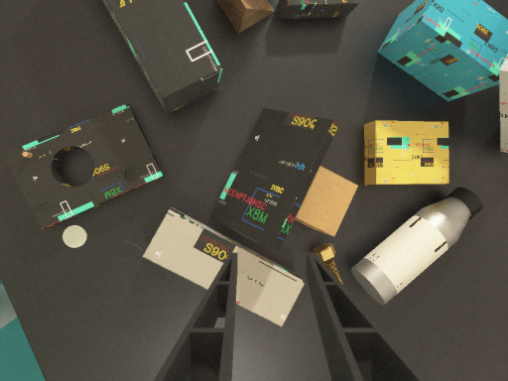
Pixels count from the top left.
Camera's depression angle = 80°
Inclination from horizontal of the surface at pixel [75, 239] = 0°
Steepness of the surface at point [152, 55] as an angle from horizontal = 0°
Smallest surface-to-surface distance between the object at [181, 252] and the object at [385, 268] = 5.2 cm
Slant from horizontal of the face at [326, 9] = 89°
